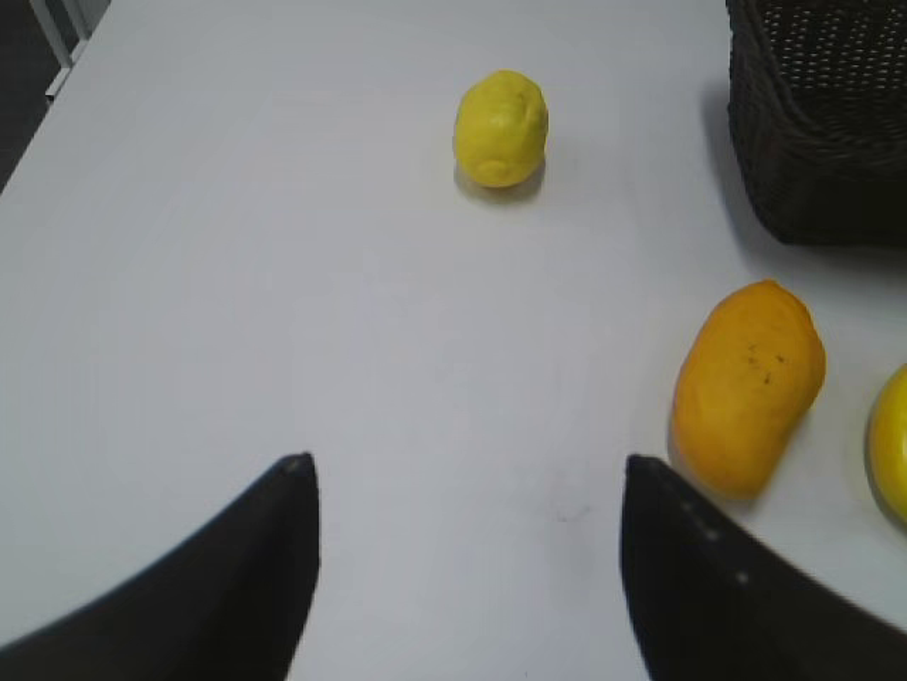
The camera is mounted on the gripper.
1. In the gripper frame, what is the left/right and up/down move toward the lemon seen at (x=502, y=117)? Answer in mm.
Right: 20 millimetres and up: 44 millimetres.
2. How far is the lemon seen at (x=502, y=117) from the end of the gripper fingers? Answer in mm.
Roughly 292 millimetres.
